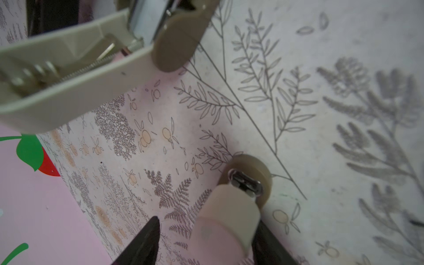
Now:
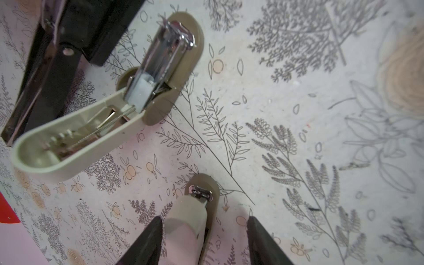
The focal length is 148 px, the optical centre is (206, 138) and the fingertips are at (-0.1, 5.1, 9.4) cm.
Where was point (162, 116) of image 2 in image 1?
[182, 62]
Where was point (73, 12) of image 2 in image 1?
out of view
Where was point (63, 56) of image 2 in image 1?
out of view
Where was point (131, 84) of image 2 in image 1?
[136, 4]
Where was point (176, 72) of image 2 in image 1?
out of view
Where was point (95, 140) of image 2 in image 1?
[78, 75]
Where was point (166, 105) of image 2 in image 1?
[188, 45]
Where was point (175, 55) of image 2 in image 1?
out of view
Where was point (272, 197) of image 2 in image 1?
[340, 194]
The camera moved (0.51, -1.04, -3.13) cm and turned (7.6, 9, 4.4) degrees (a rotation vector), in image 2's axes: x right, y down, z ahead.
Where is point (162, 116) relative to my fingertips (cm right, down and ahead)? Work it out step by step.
Match in image 1: (182, 62)
Lens distortion: small
Corrected for the turn = (182, 62) rotated by (-7.6, -9, -4.4) degrees = (154, 86)
Parallax in y = 86 − 116 = -30 px
Pixels from centre = 86 − 138 = -52 px
Depth = (focal length × move down − pixels from centre × move ahead) ÷ parallax = (148 × (-1.04) − (-52) × (-3.13)) ÷ (-30) = (-153.92 − 162.76) ÷ (-30) = -316.68 ÷ (-30) = 10.6 cm
Right of the camera = (x − centre x) × depth ÷ focal length = (162 − 206) × 10.6 ÷ 148 = -3.2 cm
Down from the camera = (y − centre y) × depth ÷ focal length = (116 − 138) × 10.6 ÷ 148 = -1.6 cm
From the fingertips = (right, down, depth) − fingertips = (-3.2, -1.6, 10.6) − (-0.1, 5.1, 9.4) = (-3.1, -6.7, 1.2) cm
Between the fingers? no
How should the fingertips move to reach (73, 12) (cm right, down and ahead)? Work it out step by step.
Match in image 1: out of view, so can't triangulate
Depth ≈ 8.8 cm
Right of the camera ≈ -7.8 cm
Down from the camera ≈ -7.0 cm
From the fingertips = (right, down, depth) − fingertips = (-7.8, -7.0, 8.8) − (-0.1, 5.1, 9.4) = (-7.7, -12.1, -0.6) cm
Between the fingers? no
